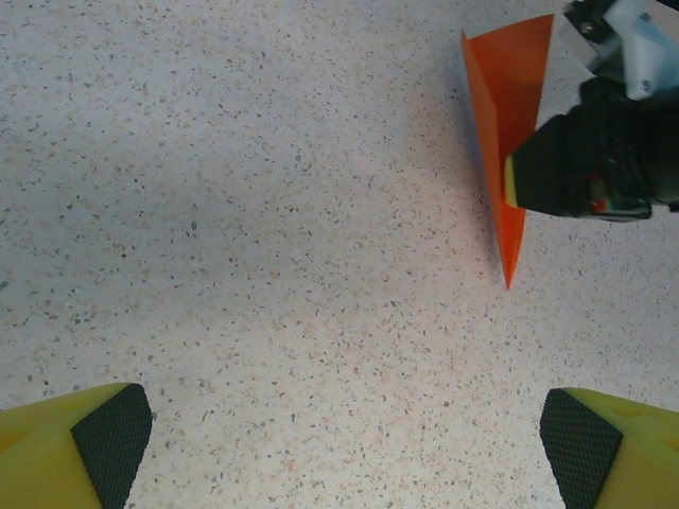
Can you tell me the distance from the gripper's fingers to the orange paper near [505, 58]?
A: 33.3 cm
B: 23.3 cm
A
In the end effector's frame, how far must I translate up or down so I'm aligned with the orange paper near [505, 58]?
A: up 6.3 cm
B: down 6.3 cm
A
